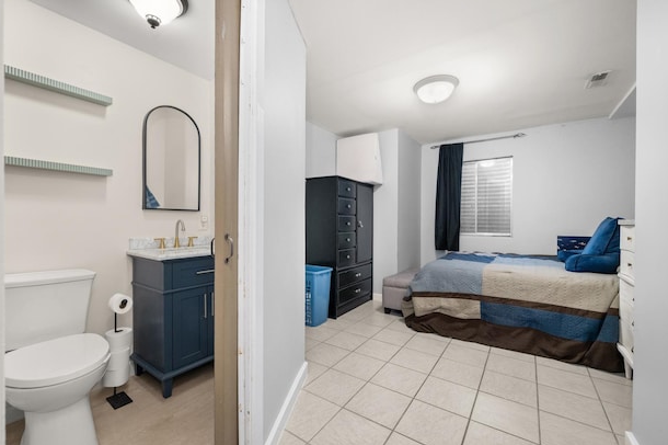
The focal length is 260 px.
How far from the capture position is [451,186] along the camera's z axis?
4309mm

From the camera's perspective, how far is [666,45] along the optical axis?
0.99 m

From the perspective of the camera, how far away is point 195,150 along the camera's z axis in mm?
2430

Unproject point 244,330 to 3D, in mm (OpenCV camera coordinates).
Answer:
(-372, 453, 1108)

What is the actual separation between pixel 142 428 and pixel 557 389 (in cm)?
257

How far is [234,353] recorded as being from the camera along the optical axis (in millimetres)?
1109

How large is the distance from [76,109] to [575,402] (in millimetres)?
3740

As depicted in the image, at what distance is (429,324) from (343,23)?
271cm

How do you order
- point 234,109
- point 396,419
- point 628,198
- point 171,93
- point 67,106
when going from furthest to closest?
point 628,198 → point 171,93 → point 67,106 → point 396,419 → point 234,109

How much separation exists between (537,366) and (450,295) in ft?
2.69

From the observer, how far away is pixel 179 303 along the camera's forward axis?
5.82 feet

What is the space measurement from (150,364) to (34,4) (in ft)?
7.80

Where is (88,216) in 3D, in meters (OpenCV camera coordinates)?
(-1.68, -0.04, 1.84)

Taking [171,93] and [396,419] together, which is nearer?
[396,419]

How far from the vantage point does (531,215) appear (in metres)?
3.82

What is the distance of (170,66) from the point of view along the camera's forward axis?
2.27 metres

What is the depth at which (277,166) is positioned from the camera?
138cm

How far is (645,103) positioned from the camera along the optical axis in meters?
1.12

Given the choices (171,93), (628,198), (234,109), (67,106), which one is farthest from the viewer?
(628,198)

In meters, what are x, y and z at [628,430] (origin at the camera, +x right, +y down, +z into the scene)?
(1.58, 1.11, 1.38)

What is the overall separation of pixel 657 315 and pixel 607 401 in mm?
1023

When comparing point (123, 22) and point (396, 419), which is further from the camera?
point (123, 22)

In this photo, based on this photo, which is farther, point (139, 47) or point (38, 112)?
point (139, 47)
